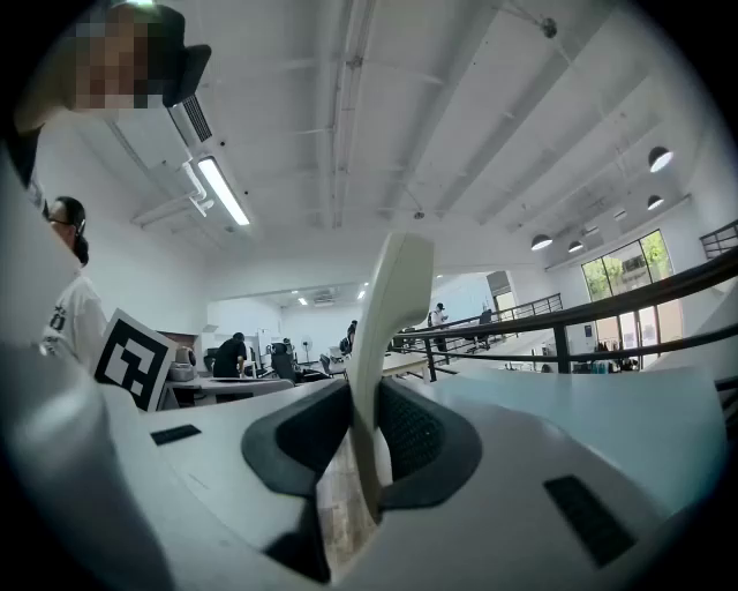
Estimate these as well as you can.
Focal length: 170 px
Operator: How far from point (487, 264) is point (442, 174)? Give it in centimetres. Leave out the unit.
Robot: 287.9
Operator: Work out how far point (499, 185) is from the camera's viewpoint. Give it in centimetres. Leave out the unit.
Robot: 306.7
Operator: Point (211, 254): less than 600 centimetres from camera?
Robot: yes
